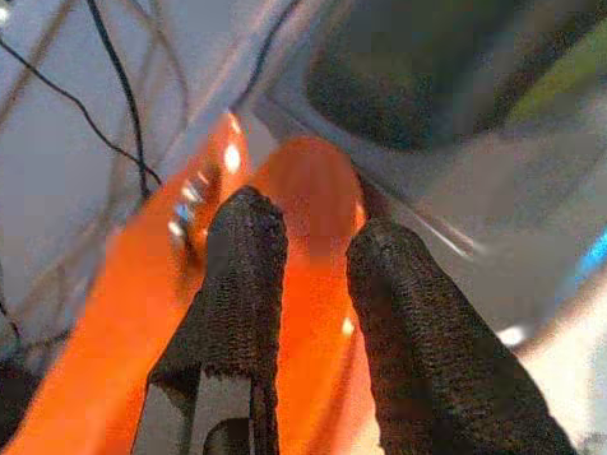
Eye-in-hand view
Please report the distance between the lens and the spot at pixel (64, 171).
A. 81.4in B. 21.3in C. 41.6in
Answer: B. 21.3in
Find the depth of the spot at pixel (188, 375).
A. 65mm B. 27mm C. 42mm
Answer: A. 65mm
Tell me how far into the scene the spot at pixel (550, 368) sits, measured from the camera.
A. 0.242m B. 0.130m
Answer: B. 0.130m
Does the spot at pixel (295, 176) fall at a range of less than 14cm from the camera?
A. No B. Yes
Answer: A. No
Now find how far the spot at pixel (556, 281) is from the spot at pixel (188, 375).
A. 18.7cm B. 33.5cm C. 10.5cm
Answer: C. 10.5cm
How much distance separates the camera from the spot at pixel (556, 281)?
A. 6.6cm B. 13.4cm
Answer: B. 13.4cm
